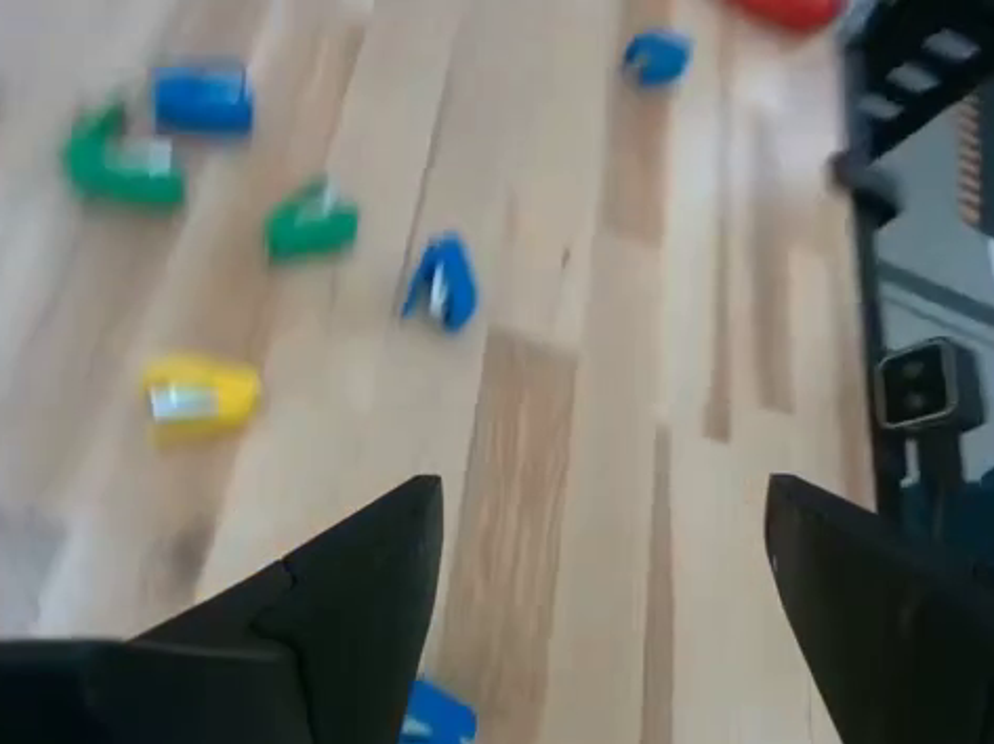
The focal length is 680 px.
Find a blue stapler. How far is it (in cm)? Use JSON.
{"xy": [442, 280], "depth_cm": 29.5}
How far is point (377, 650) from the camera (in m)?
0.076
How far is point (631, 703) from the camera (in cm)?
28.1
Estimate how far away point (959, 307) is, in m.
1.916
